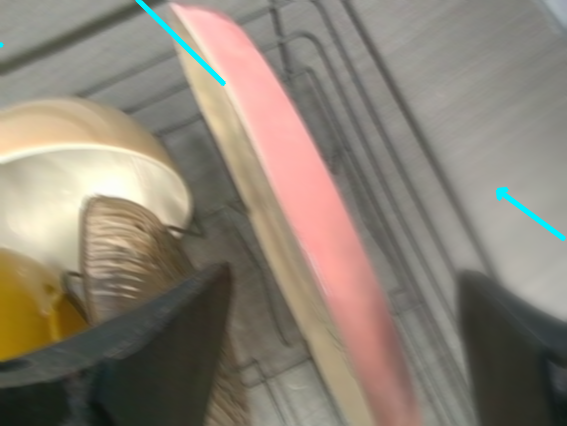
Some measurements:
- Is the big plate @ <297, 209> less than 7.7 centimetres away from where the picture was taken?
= no
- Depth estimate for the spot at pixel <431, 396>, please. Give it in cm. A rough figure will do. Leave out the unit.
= 30
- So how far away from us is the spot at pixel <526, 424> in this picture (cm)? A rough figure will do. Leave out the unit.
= 8
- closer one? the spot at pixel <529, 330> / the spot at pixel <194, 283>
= spot at pixel <529, 330>
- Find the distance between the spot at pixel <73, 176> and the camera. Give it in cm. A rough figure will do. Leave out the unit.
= 31
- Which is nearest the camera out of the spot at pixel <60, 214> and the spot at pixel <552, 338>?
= spot at pixel <552, 338>
